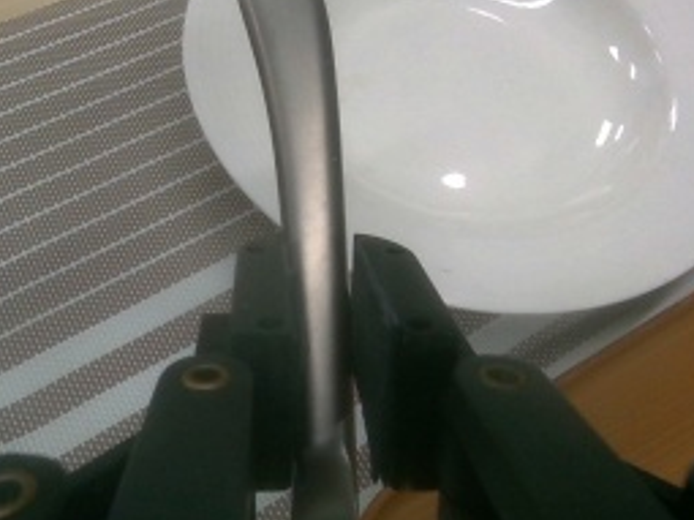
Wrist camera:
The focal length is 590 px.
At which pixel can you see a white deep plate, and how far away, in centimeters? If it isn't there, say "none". (x=504, y=96), 24.9 centimeters
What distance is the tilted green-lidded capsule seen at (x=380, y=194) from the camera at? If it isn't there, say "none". none
